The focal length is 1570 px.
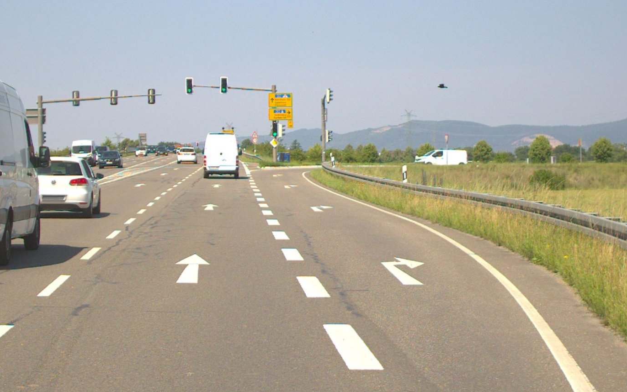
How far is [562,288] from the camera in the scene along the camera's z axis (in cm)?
1851

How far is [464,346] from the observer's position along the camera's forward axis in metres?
12.7

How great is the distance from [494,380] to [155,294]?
23.1ft

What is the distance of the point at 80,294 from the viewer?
17.1 metres

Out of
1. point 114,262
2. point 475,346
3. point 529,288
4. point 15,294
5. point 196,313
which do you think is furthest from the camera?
point 114,262

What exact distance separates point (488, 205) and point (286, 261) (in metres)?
11.2

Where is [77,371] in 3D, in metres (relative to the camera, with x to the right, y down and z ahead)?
(-1.65, 1.22, 10.94)

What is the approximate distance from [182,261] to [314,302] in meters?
5.87

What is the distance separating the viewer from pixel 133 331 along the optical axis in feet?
44.5

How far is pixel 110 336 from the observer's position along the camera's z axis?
43.2 feet

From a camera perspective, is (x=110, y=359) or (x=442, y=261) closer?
(x=110, y=359)

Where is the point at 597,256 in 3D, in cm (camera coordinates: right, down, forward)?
(336, 71, 1859)

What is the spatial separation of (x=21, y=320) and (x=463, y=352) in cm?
429

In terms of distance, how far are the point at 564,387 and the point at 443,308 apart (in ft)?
17.5

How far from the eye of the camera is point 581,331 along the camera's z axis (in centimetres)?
1392

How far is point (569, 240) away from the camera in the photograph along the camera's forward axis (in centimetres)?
2198

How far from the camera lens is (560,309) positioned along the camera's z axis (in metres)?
15.9

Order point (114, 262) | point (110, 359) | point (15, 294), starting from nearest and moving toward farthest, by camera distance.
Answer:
point (110, 359) < point (15, 294) < point (114, 262)

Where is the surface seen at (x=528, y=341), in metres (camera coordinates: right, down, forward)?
(1.80, 1.21, 13.13)

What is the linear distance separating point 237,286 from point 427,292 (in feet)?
7.30

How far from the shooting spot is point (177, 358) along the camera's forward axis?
38.8 ft

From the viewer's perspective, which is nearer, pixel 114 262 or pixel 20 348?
pixel 20 348

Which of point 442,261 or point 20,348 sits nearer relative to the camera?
point 20,348
